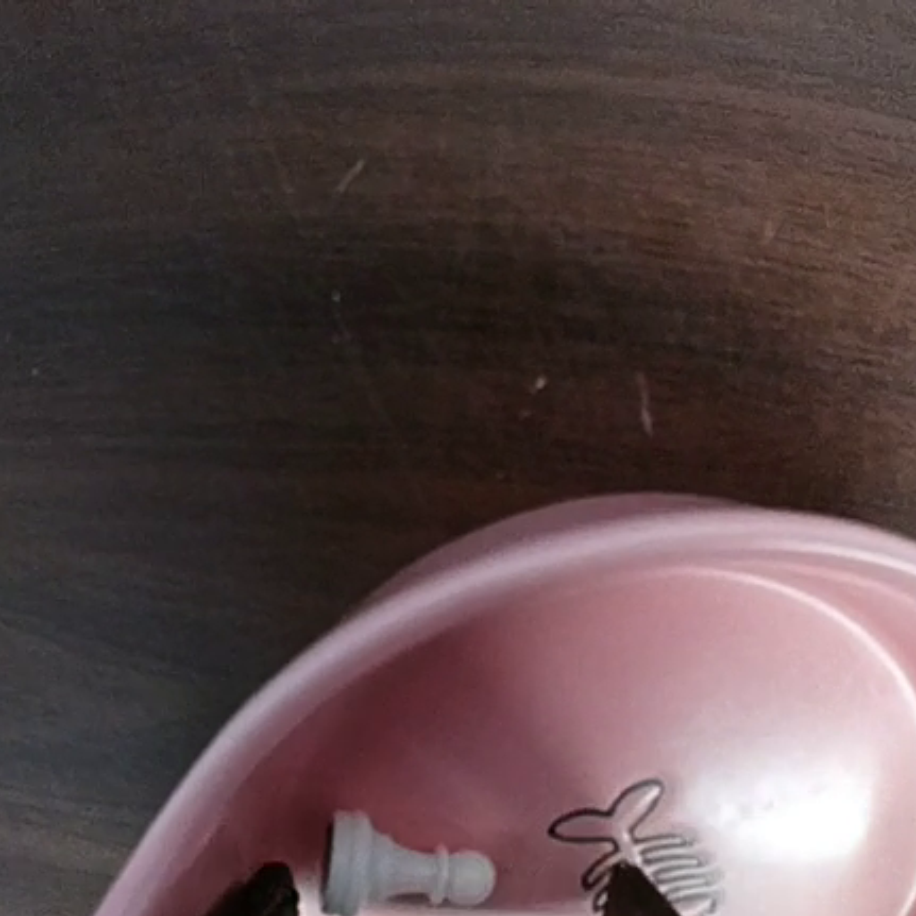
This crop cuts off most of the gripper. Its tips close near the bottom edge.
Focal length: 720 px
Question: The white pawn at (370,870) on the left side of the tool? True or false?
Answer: true

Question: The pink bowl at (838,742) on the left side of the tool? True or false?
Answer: false

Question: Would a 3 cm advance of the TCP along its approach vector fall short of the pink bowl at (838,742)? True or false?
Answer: false

